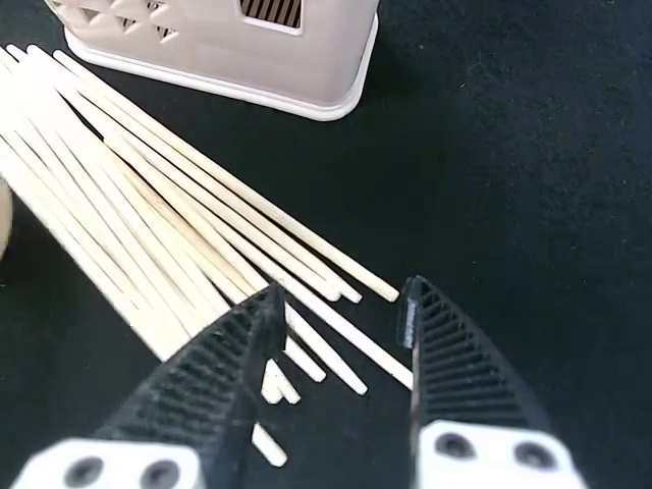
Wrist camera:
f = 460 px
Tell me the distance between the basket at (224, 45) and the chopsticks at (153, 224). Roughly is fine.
about 8 centimetres
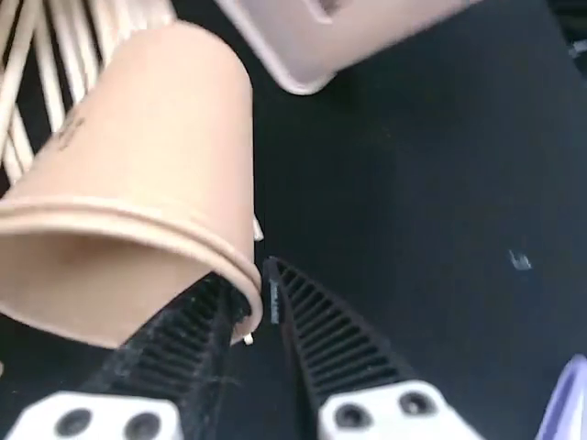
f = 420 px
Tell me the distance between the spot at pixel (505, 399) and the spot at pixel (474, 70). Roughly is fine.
about 25 centimetres
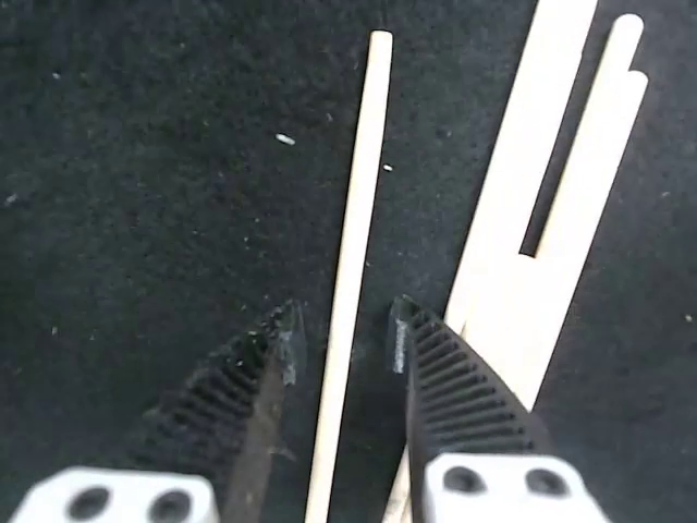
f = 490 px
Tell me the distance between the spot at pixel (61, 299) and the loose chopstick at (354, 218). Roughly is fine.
about 7 centimetres
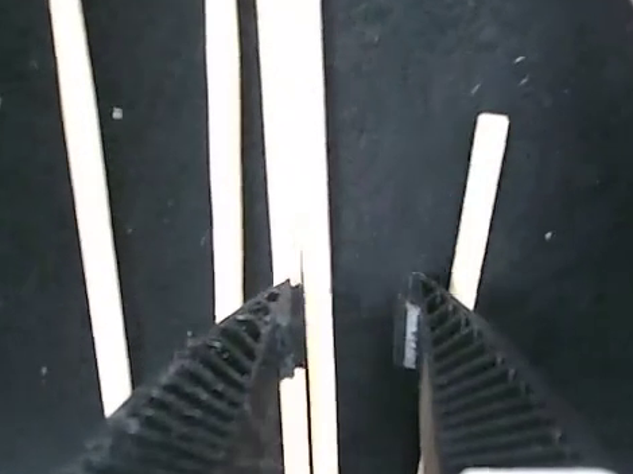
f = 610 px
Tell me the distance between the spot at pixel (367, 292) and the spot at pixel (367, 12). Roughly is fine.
about 6 centimetres
